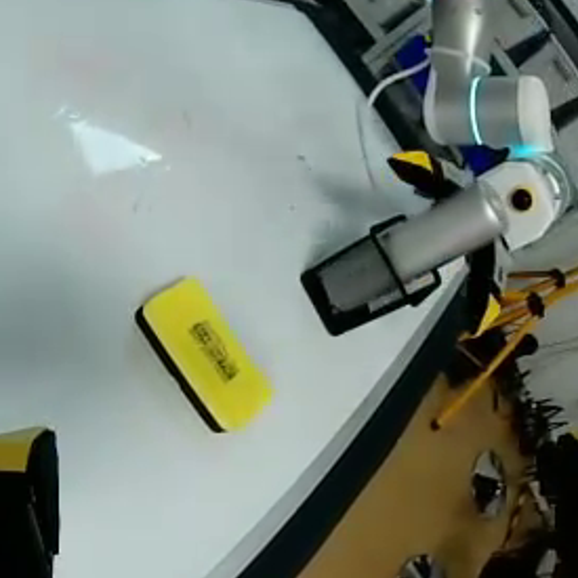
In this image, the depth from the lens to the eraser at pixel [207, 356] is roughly 29.6 cm.
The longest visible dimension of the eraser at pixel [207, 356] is 11.1 cm.
